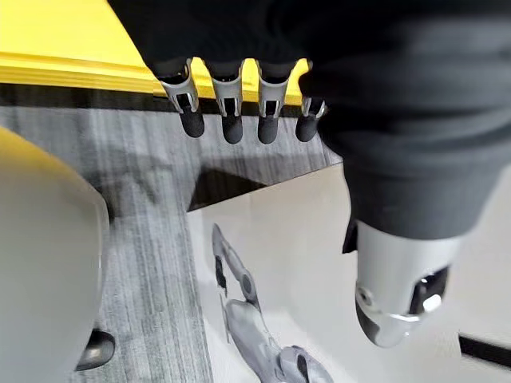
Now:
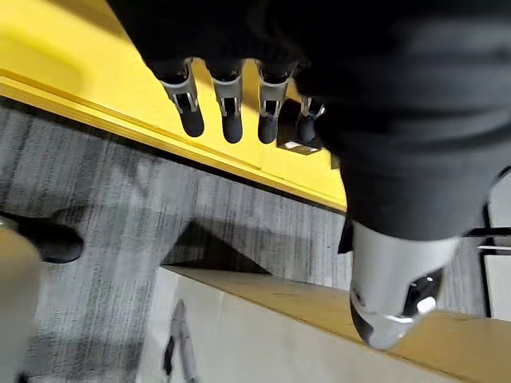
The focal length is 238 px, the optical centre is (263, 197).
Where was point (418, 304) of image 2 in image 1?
on the gripper
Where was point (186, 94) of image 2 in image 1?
on the gripper
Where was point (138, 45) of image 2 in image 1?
on the gripper
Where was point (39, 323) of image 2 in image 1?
[102, 288]
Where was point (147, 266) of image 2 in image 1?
[176, 215]
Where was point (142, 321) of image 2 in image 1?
[189, 262]
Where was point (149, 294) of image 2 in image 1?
[187, 238]
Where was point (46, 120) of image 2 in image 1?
[26, 102]
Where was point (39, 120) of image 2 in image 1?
[20, 105]
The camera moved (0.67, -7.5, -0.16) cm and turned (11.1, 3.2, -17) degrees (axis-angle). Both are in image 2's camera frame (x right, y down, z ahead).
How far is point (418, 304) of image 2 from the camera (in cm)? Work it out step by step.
Match in image 1: it moves with the camera, so can't triangulate
Depth ≈ 7.7 cm
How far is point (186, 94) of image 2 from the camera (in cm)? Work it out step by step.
Match in image 1: it moves with the camera, so can't triangulate
Depth ≈ 12.4 cm
